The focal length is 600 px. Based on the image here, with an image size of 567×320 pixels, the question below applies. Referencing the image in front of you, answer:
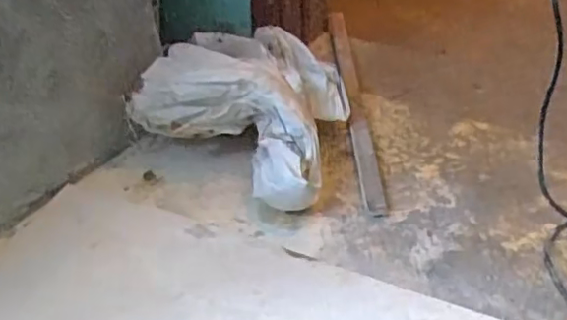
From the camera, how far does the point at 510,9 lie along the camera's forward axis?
140.7 cm

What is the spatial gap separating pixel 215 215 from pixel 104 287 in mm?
176

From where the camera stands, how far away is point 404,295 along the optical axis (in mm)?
670

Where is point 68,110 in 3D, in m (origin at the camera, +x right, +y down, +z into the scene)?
(-0.293, -0.067, 0.814)

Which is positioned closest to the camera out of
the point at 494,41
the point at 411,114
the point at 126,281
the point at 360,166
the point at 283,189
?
the point at 126,281

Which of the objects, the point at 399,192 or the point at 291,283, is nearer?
the point at 291,283

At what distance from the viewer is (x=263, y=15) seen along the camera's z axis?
1274mm

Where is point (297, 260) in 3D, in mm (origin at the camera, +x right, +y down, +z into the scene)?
(17, 120, 720)

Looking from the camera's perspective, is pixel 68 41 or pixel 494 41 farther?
pixel 494 41

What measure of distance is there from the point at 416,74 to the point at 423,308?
52.4cm

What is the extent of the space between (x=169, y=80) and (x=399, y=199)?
352 mm

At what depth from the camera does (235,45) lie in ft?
3.041

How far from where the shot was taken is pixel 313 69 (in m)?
0.933

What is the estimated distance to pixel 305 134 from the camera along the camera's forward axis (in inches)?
31.17

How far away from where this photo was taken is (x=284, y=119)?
31.21 inches

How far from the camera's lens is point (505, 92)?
1.051 meters

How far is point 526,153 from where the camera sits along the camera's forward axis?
0.891m

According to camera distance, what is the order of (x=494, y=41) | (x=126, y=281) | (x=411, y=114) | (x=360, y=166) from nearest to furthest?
(x=126, y=281) < (x=360, y=166) < (x=411, y=114) < (x=494, y=41)

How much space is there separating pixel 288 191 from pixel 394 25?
0.832 m

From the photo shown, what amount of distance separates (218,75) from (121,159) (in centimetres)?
19.2

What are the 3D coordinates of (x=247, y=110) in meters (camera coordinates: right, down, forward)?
(-0.049, -0.068, 0.823)

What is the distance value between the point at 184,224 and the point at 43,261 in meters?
0.171

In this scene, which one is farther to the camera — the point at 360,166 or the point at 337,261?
the point at 360,166
